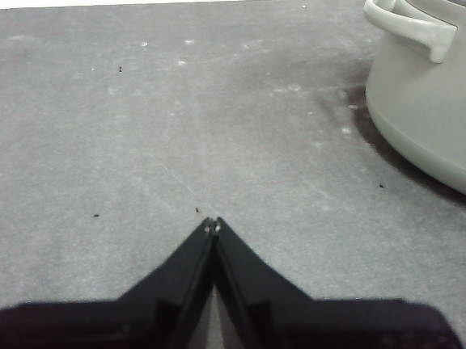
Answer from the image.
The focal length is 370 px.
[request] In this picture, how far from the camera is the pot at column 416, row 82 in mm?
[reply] 257
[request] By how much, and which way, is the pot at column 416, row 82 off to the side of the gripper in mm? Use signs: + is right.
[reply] 141
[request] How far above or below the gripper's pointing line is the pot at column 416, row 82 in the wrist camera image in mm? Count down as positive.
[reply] -29
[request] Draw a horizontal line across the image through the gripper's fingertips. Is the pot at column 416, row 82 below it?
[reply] no
